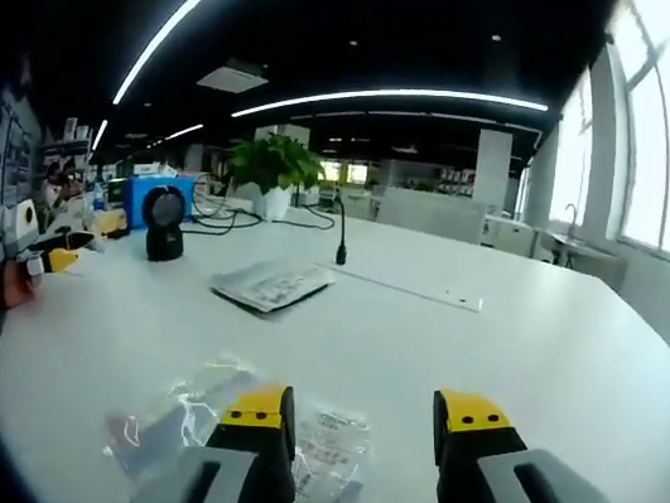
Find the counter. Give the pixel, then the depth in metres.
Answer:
(549, 330), 0.277 metres

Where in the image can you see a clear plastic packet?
(191,414)

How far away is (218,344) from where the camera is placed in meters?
0.229

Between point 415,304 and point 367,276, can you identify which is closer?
point 415,304

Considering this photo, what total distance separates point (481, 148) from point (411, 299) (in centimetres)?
530.3

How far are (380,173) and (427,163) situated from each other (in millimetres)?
995

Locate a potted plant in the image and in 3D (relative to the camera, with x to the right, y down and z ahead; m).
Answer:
(273, 164), at (-0.214, -0.291, 0.854)

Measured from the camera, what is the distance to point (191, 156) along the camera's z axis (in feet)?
18.025

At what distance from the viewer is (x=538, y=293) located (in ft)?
1.407

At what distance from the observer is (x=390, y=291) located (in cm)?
39.7

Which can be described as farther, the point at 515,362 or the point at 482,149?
the point at 482,149

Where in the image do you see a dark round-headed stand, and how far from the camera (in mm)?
(164, 222), 421 mm

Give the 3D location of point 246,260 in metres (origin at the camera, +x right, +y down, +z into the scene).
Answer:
(-0.165, 0.015, 0.482)

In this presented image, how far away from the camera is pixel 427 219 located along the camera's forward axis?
3.451 feet

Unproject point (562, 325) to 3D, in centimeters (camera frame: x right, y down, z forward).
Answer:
(34.5, 11.4, 29.0)

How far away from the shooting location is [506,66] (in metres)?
2.151

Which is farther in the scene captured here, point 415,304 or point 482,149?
point 482,149

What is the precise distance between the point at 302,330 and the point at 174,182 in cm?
69.8

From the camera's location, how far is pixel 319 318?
301mm

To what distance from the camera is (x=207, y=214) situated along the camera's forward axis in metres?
0.871

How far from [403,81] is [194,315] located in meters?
4.192
